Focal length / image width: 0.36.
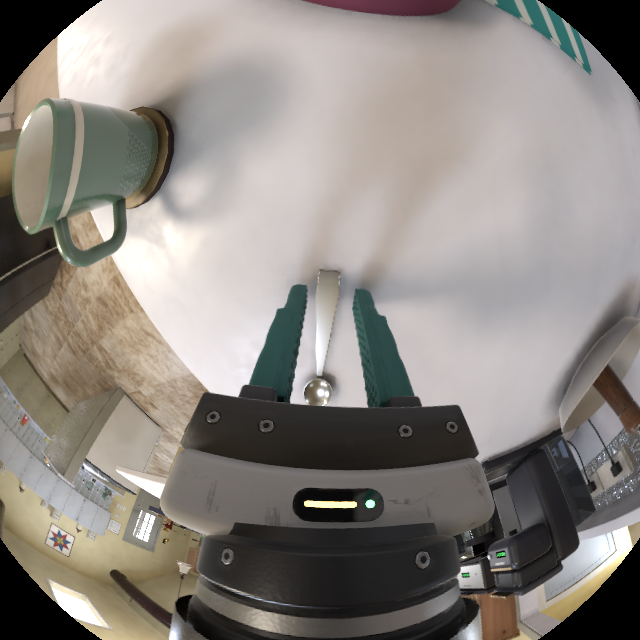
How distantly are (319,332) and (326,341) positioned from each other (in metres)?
0.01

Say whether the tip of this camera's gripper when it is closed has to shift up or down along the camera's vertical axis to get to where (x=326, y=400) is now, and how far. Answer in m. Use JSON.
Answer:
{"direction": "down", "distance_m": 0.100}

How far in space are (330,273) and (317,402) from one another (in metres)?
0.14

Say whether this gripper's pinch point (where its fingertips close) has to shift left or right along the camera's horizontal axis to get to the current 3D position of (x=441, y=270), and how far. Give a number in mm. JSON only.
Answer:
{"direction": "right", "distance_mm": 88}

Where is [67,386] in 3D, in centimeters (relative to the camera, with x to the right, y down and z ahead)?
(-416.7, 109.7, 209.2)

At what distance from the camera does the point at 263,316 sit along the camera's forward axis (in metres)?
0.19

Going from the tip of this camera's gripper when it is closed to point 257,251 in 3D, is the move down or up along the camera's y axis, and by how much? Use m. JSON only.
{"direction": "up", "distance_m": 0.034}

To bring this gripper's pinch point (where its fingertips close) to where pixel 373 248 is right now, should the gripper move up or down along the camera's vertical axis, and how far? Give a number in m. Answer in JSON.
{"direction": "up", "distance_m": 0.034}

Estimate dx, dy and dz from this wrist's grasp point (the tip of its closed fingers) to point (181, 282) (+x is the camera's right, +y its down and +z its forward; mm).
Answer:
(-127, -16, 8)

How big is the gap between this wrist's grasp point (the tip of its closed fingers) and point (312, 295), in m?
0.02

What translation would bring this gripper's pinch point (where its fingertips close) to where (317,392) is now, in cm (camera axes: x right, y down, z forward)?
(-1.0, 9.1, 6.6)

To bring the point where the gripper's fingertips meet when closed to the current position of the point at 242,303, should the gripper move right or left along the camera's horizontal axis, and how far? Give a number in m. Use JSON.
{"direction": "left", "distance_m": 0.071}

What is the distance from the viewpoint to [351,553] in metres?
0.02

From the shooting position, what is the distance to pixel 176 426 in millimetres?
2020

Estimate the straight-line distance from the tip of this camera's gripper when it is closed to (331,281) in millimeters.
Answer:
12

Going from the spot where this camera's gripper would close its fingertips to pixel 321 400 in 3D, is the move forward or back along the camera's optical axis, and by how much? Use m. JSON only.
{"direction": "forward", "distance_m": 0.069}

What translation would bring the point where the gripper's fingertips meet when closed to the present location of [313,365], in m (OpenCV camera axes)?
(-0.014, 0.059, 0.049)

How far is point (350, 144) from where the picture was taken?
0.396 feet

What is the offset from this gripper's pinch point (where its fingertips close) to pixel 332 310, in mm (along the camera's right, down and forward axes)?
(2, 9, 15)
